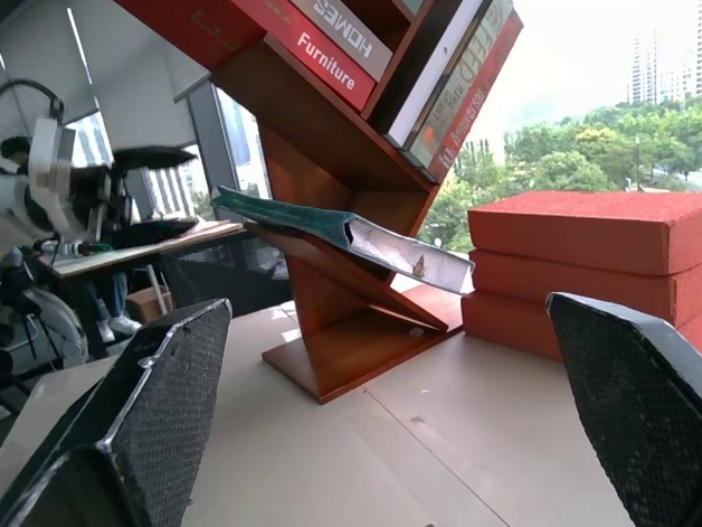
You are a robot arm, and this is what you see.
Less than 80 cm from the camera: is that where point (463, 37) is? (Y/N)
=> Y
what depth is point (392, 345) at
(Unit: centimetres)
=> Approximately 52.1 cm
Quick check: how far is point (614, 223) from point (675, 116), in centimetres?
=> Approximately 99.8 cm
